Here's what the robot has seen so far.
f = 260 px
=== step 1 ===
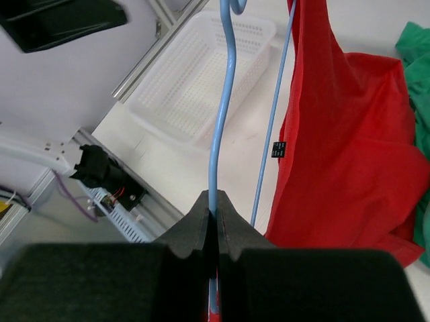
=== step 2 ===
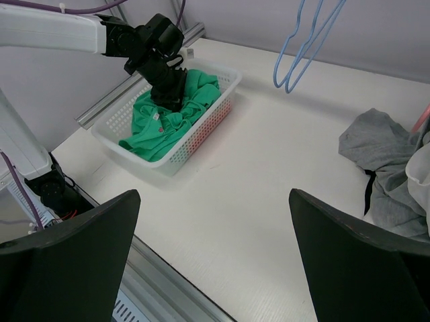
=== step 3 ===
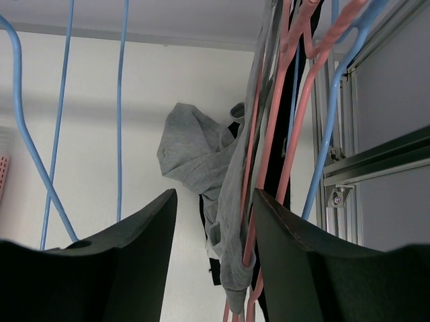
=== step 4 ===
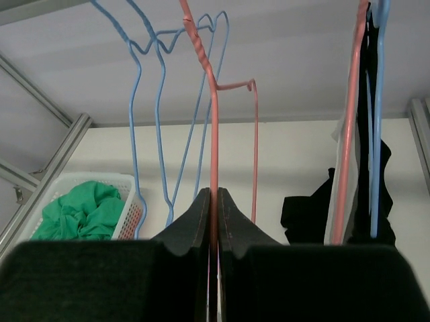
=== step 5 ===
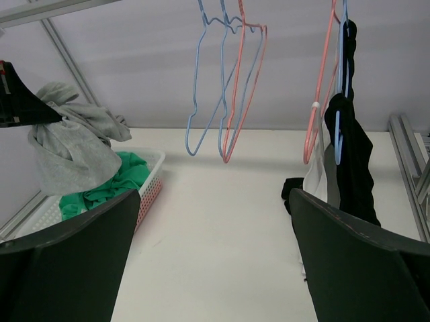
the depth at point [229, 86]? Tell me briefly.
The picture puts point [229, 86] at a depth of 84 centimeters.
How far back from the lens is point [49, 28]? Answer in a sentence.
In this image, the depth of point [49, 28] is roughly 89 centimeters.
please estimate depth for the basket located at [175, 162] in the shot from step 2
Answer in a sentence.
The z-distance from the camera to the basket located at [175, 162] in the shot from step 2 is 60 centimeters.
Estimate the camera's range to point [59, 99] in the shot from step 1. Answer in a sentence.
Point [59, 99] in the shot from step 1 lies at roughly 78 centimeters from the camera.
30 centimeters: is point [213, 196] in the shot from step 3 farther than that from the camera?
yes
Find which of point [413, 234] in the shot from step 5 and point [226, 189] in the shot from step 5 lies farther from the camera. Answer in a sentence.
Between point [226, 189] in the shot from step 5 and point [413, 234] in the shot from step 5, the one that lies farther from the camera is point [226, 189] in the shot from step 5.
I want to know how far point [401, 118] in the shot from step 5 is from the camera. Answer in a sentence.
Point [401, 118] in the shot from step 5 lies at roughly 72 centimeters from the camera.
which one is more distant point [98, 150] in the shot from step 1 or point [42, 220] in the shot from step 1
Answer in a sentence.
Seen from the camera, of point [98, 150] in the shot from step 1 and point [42, 220] in the shot from step 1 the further one is point [42, 220] in the shot from step 1.
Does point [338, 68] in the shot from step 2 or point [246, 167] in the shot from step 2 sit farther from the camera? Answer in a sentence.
Measured from the camera, the farther of point [338, 68] in the shot from step 2 and point [246, 167] in the shot from step 2 is point [338, 68] in the shot from step 2.
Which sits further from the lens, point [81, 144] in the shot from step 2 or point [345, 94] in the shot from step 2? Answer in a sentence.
Ranking point [345, 94] in the shot from step 2 and point [81, 144] in the shot from step 2 by depth, the farther comes out as point [81, 144] in the shot from step 2.
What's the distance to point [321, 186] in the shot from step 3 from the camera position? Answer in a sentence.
The distance from the camera to point [321, 186] in the shot from step 3 is 52 centimeters.
